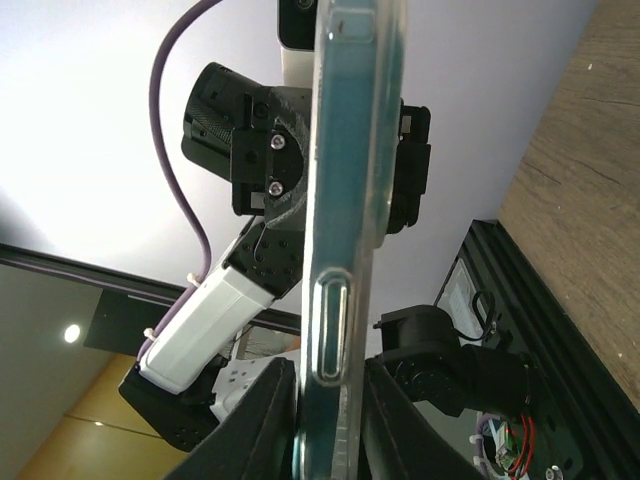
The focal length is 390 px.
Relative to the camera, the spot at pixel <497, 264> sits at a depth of 20 inches.
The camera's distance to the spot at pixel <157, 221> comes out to 28 inches.
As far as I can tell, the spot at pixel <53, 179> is 27 inches from the camera.
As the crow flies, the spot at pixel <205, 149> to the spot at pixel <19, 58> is 20 inches.
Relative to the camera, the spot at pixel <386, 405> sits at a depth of 3 inches.
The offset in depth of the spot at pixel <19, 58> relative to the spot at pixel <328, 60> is 20 inches.
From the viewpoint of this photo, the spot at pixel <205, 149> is 11 inches away.
